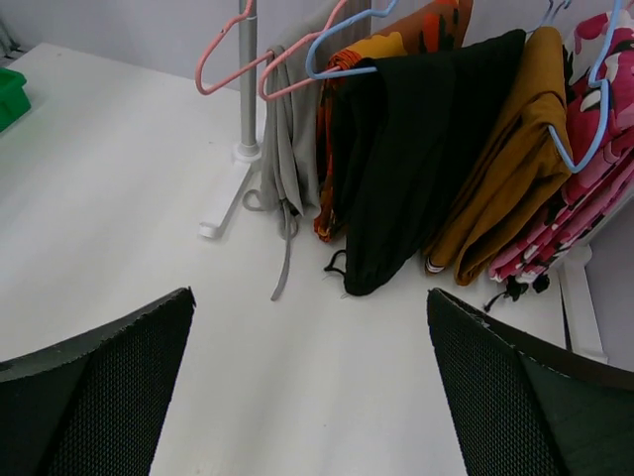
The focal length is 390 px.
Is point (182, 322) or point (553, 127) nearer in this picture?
point (182, 322)

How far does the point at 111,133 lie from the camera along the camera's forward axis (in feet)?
2.286

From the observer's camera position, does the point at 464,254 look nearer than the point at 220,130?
Yes

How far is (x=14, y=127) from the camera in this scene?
2.249ft

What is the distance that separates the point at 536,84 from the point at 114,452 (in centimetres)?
43.7

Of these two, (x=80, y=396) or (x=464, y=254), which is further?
(x=464, y=254)

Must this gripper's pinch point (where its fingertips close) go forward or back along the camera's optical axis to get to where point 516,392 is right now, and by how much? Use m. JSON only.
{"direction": "back", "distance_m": 0.064}

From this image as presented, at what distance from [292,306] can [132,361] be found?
0.434 metres

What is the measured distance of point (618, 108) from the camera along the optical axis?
1.210ft

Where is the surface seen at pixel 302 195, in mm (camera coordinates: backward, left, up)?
(-519, 19, 61)

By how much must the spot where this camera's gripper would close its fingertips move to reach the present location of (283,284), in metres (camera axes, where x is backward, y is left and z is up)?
(-0.400, 0.043, -0.040)

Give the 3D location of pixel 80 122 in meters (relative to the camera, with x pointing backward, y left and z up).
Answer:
(-0.706, 0.434, 0.218)

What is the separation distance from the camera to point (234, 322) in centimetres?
51.1

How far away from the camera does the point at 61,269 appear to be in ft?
1.753

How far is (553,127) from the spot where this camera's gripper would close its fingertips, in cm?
28.2

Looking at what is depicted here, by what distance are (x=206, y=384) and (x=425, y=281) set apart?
33.1 centimetres

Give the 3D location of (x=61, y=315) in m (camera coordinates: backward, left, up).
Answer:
(-0.497, 0.330, -0.096)

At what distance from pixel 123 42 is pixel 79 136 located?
0.241 m

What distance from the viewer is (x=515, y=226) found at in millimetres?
408

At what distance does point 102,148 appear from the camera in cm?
67.4

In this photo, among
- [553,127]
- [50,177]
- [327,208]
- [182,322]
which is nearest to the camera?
[182,322]

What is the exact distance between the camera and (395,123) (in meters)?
0.347

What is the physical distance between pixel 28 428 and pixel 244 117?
58.0 centimetres

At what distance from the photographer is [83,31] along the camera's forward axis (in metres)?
0.789

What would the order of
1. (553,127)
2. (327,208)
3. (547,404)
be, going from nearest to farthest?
(547,404), (553,127), (327,208)

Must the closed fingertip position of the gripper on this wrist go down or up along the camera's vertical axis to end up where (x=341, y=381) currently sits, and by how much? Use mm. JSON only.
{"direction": "down", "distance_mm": 153}

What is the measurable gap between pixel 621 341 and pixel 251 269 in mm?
488
